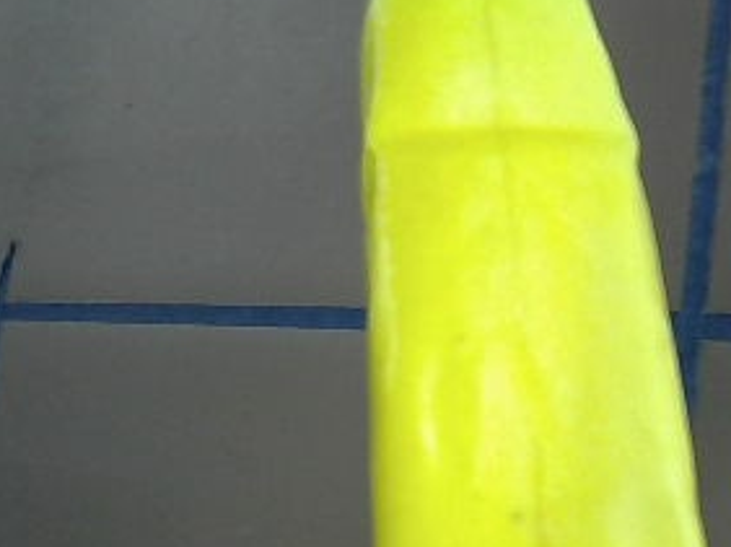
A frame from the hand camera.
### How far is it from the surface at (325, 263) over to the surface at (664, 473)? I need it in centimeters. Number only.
40.9

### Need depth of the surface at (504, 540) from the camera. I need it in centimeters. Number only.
12.8

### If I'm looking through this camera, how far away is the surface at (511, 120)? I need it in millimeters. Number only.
151

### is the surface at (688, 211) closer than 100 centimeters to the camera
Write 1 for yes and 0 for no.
1

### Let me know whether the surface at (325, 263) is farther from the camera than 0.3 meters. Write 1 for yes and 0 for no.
1

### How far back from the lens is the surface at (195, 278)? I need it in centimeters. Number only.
58.6

